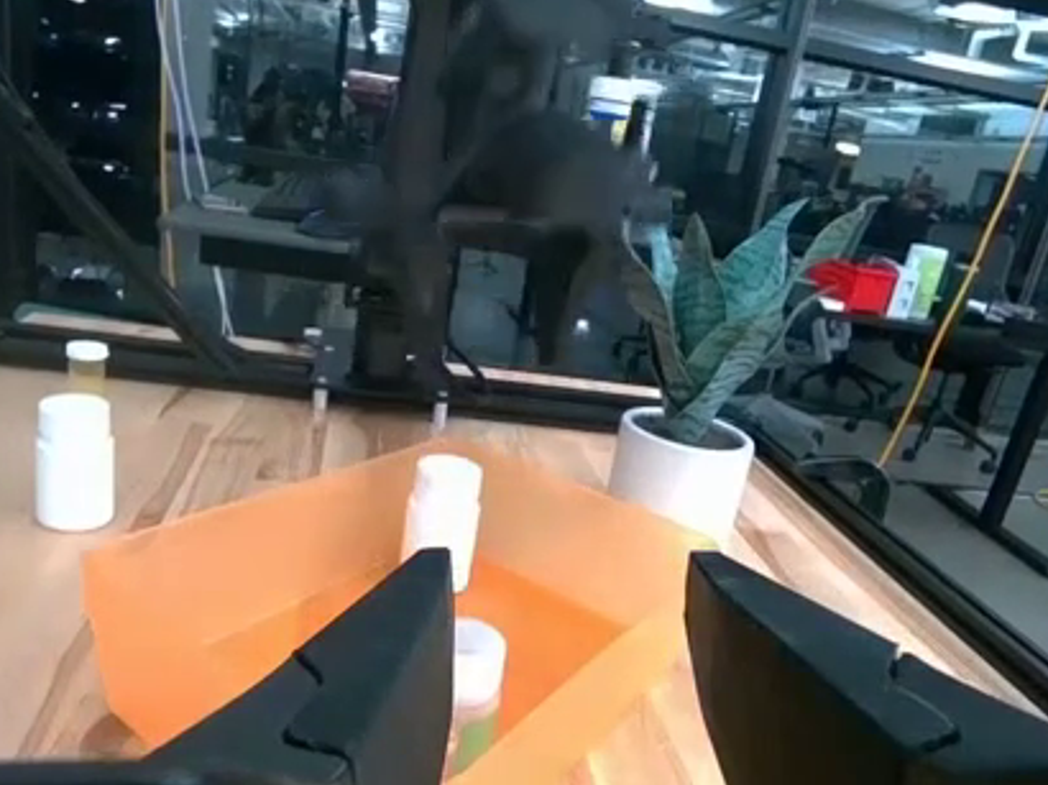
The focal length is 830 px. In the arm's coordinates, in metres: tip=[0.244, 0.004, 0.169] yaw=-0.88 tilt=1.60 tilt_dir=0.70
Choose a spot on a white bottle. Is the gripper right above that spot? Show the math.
White bottle: at (75, 415)
Where the gripper would land: below the image
Offset right in the image ≈ -0.227 m
Offset up in the image ≈ 0.328 m
Image right, in the arm's axes = (cos(yaw), sin(yaw)) = (cos(-0.88), sin(-0.88)) = (0.637, -0.771)
Image up, in the arm's axes = (-sin(yaw), cos(yaw)) = (0.771, 0.637)
Move = offset right × image right + offset up × image up = -0.227 × (0.637, -0.771) + 0.328 × (0.771, 0.637) = (0.108, 0.384) m
Target = tip + move = (0.244, 0.004) + (0.108, 0.384) = (0.352, 0.388) m
Distance to move = √(0.108² + 0.384²) = 0.399 m
Lined up (within 0.02 m)? 0.399 ≥ 0.02, so no
